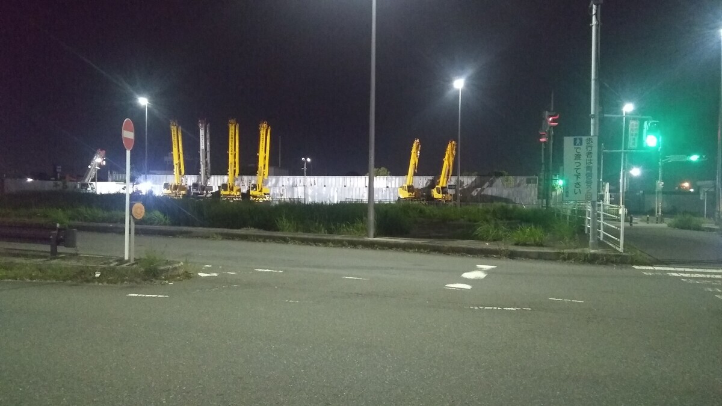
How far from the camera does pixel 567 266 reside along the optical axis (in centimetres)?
1398

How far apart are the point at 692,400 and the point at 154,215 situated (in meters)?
21.3

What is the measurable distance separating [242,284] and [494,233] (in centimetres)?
1036

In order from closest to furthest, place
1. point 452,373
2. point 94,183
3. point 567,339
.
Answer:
point 452,373 < point 567,339 < point 94,183

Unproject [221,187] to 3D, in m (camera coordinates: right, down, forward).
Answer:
(-11.68, -1.26, 47.16)

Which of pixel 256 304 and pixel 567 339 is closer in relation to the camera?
pixel 567 339

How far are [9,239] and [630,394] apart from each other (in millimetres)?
12919

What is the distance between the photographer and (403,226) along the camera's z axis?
2078cm

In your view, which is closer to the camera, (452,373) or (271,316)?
(452,373)

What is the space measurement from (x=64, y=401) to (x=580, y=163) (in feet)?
47.5

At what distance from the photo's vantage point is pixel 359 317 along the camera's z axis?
7875mm

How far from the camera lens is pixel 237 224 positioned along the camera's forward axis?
22734 millimetres

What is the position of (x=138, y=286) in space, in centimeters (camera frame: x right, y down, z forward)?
(-403, 151, 1020)

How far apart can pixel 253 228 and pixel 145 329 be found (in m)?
15.2

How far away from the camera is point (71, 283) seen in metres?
10.3

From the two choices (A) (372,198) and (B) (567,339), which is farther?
(A) (372,198)

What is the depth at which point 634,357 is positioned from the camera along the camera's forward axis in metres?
6.17

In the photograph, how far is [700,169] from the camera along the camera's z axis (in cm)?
6950

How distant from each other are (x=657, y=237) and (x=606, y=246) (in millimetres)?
5979

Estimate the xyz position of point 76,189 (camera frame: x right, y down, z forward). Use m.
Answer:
(-20.39, -0.95, 40.25)

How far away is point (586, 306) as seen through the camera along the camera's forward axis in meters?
8.91

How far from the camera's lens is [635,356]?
20.3 ft

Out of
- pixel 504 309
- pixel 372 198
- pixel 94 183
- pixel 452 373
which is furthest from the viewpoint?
pixel 94 183
